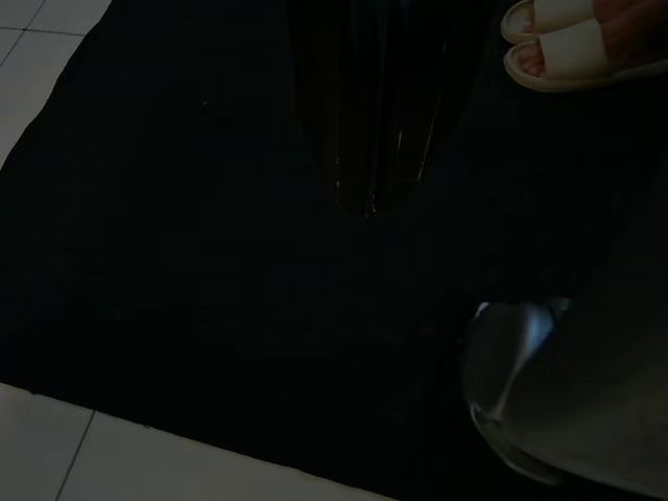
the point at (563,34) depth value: 50.0 cm
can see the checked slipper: false
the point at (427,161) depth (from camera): 7.8 cm
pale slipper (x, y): (575,41)
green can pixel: not in the image
